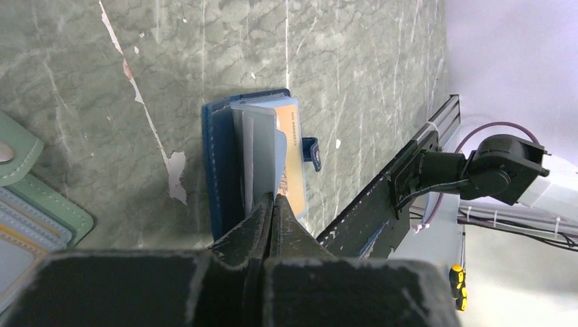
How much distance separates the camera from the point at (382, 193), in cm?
38.9 cm.
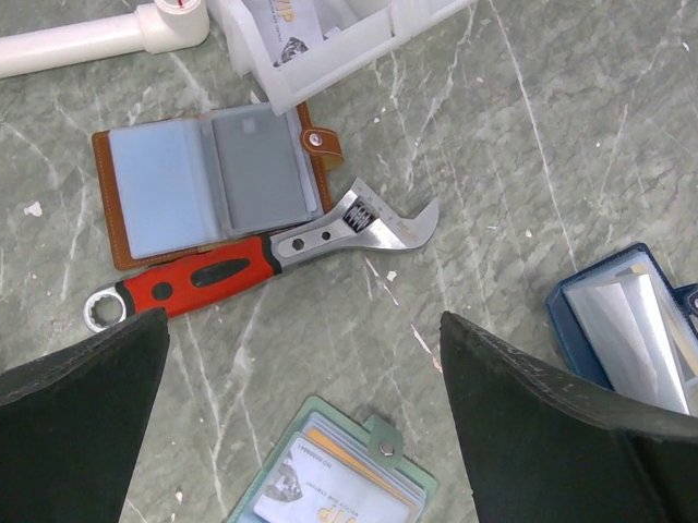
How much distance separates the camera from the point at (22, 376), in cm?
8.7 cm.
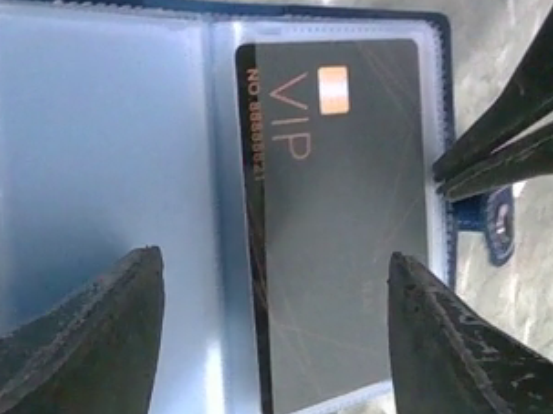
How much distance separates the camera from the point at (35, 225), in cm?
13.4 cm.
